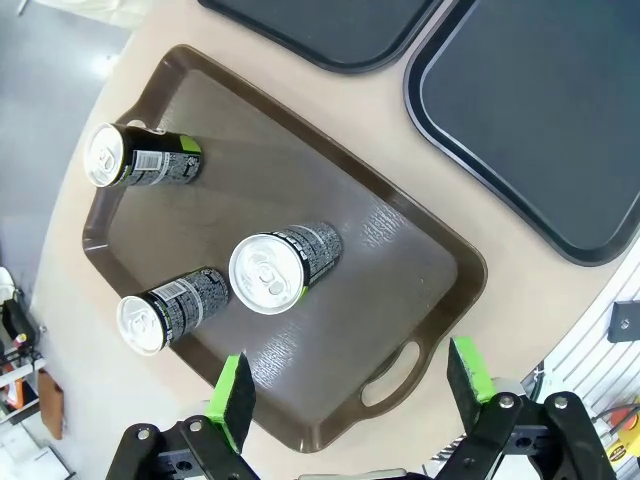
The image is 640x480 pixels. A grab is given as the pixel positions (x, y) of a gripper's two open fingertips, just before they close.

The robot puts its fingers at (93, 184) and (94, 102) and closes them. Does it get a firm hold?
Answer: No

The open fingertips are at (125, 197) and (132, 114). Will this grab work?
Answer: Yes

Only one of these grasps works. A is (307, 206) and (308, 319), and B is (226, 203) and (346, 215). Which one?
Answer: A

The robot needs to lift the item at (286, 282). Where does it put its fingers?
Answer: [[254, 220], [309, 308]]

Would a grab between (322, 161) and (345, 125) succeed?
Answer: Yes

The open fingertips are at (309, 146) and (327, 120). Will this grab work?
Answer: Yes

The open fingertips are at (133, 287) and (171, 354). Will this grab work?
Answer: Yes

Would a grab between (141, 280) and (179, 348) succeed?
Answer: Yes

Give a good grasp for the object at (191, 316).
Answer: [[142, 277], [181, 350]]

